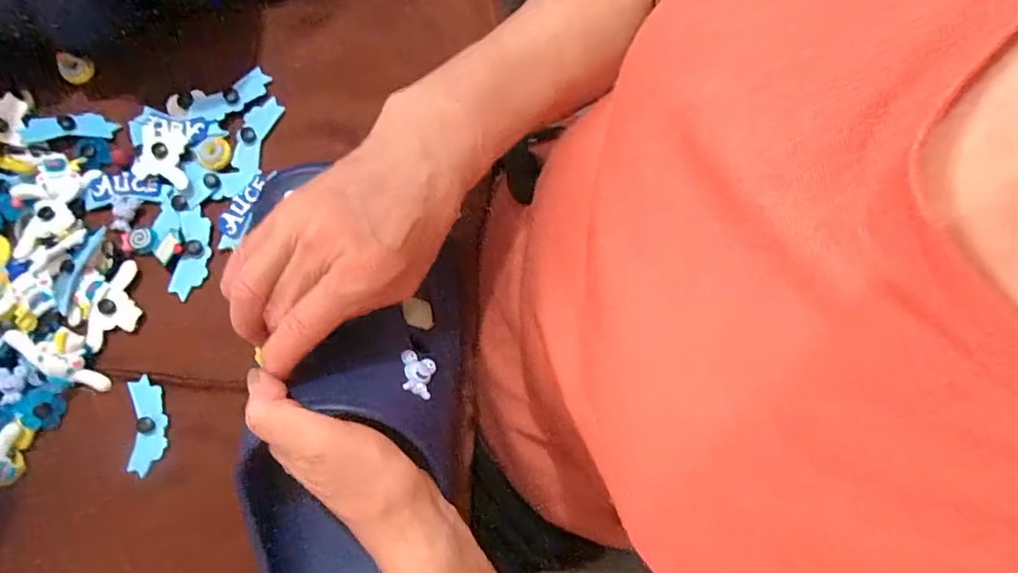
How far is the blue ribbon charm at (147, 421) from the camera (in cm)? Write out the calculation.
Edges: (145, 375), (145, 477)
Physical span ≈ 6.6 cm
Apparent span = 477 − 375 = 102 px
Focal length ≈ 560 px
Depth = focal length × physical span / apparent span = 560 × 6.6 / 102 = 36.2 cm
